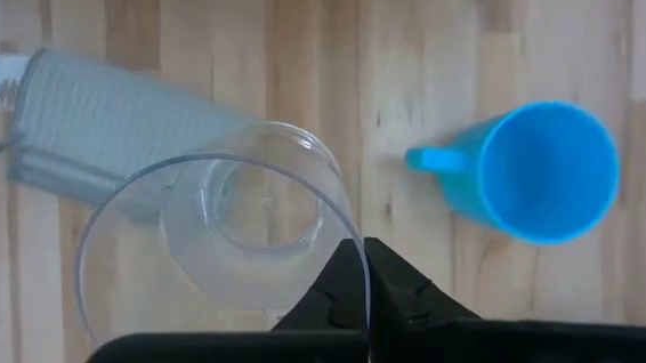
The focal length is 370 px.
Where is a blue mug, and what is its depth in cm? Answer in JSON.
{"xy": [527, 168], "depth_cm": 29.7}
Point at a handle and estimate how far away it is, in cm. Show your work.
Location: (426, 159)
Edges: (404, 159), (465, 159)
Span in the image = 465 − 404 = 61 px
Physical span ≈ 3.9 cm
Depth = focal length × physical span ÷ span in the image = 370 × 3.9 ÷ 61 = 23.7 cm
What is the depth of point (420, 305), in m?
0.067
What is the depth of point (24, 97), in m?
0.277
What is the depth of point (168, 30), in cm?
30.4
